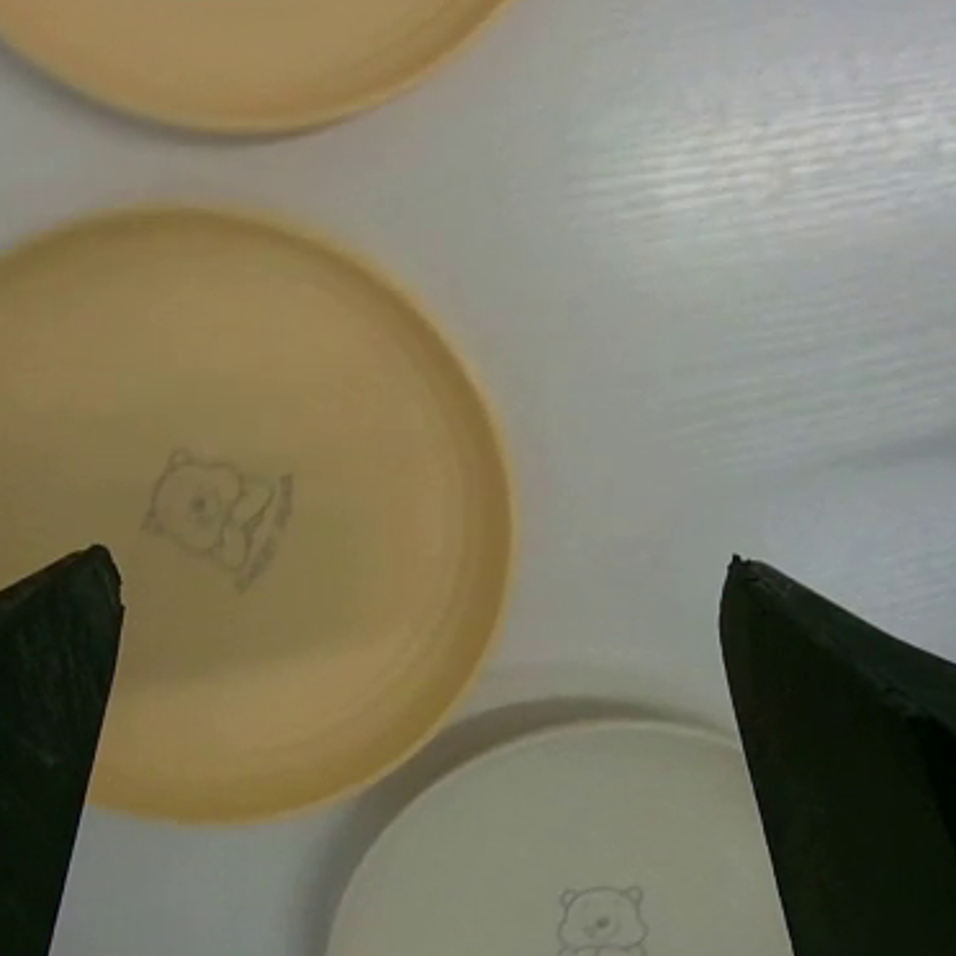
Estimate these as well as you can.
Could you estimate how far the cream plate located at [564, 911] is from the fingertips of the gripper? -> About 10 inches
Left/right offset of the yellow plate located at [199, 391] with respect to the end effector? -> Left 3 inches
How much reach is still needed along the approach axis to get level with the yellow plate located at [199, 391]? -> About 6 inches
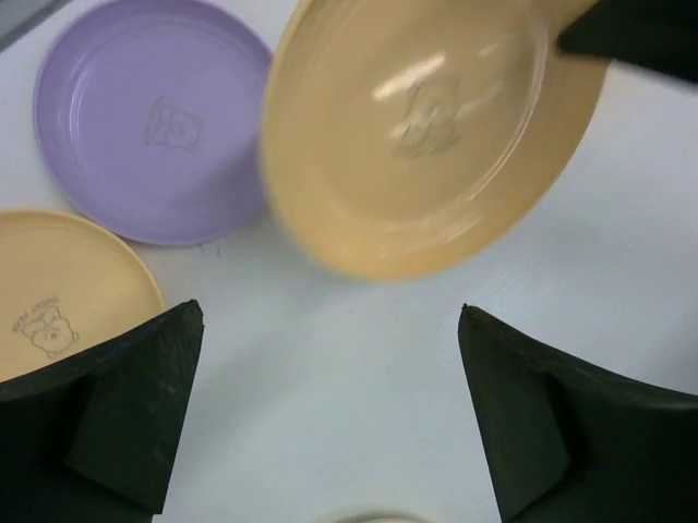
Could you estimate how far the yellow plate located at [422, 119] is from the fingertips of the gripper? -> About 5 inches
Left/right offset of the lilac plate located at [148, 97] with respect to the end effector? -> Left 6 inches
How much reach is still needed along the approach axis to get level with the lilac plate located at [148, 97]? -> About 10 inches
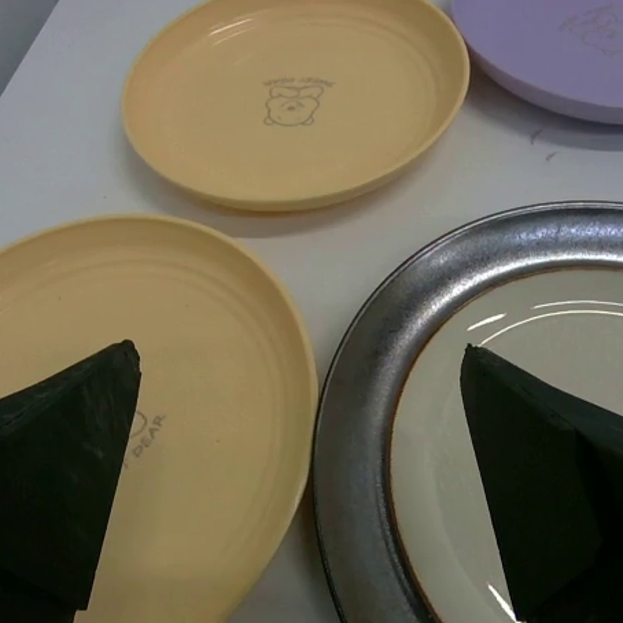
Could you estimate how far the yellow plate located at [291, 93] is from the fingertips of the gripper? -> About 9 inches
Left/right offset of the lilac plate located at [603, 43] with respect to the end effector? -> Right 7 inches
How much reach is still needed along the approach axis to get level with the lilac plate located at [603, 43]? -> About 10 inches
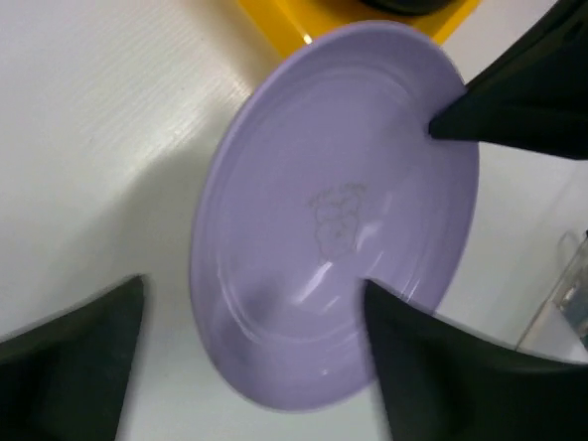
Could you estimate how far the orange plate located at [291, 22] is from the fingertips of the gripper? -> About 10 inches
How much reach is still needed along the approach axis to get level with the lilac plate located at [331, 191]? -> About 3 inches
